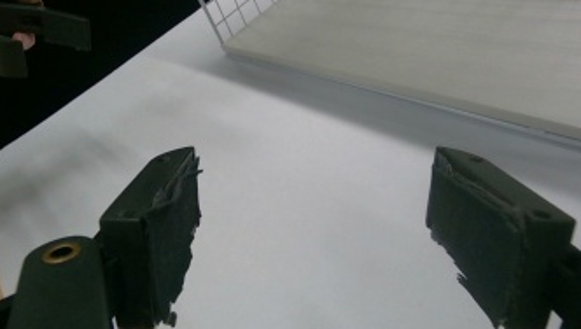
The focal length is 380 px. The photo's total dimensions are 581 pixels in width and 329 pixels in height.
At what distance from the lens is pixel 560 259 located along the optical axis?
6.6cm

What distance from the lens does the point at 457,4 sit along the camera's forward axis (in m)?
0.338

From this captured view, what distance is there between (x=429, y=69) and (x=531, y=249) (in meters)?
0.254

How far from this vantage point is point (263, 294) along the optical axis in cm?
23.1

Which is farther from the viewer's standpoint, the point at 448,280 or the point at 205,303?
the point at 205,303

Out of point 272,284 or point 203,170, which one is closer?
point 272,284

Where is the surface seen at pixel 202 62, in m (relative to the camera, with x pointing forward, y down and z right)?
(0.457, -0.125, -0.108)

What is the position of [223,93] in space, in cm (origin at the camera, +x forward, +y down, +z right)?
(39.5, -7.4, -7.1)

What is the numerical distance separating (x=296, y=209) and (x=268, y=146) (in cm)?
7.4

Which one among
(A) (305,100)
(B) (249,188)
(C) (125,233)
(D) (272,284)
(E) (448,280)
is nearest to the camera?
(C) (125,233)

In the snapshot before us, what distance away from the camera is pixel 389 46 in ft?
1.087

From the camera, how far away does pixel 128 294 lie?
0.220 ft

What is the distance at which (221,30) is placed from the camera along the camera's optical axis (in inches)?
19.62

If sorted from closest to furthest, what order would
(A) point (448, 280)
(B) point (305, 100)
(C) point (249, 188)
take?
1. (A) point (448, 280)
2. (C) point (249, 188)
3. (B) point (305, 100)

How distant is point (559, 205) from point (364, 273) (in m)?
0.112

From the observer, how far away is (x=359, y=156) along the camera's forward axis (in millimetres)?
278

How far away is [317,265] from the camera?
0.760 feet

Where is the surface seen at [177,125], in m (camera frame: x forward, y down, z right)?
(0.383, -0.040, -0.115)

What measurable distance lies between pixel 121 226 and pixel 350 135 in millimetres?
247

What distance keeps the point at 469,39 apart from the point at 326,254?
0.206 m

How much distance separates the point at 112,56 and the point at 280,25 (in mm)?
642

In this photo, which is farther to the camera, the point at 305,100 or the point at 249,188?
the point at 305,100

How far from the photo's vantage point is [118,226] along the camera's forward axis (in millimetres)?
62
